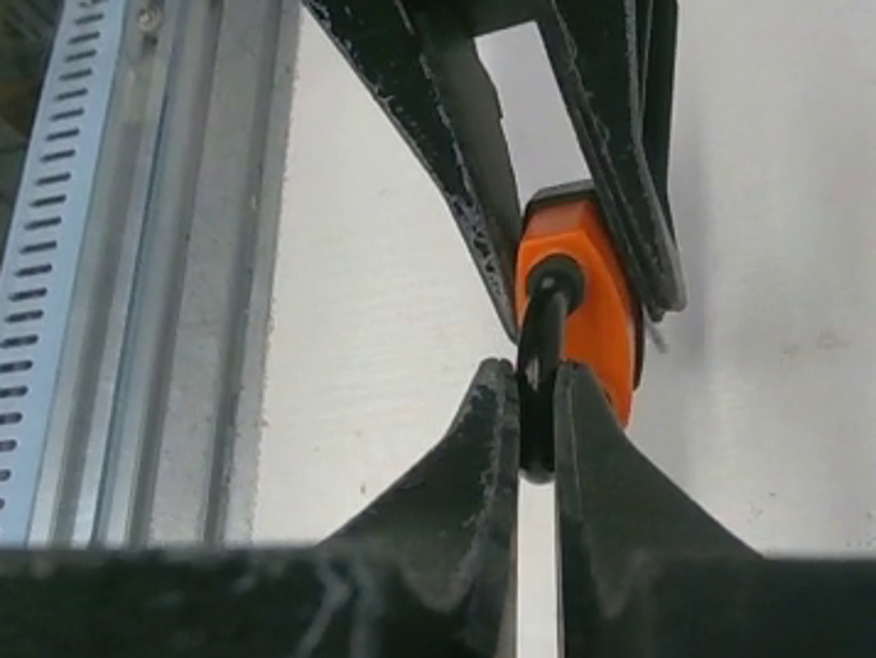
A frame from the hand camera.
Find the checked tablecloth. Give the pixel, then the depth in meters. checked tablecloth not found
